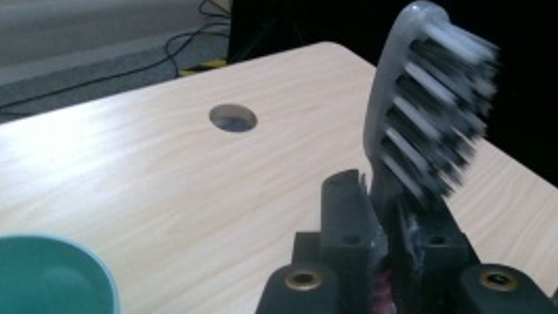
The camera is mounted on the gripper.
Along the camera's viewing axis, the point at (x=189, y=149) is 435 millimetres out.
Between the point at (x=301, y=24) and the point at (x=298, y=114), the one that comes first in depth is the point at (x=298, y=114).
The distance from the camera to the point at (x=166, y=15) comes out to 1993 millimetres.
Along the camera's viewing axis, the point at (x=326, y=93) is 557 millimetres out.
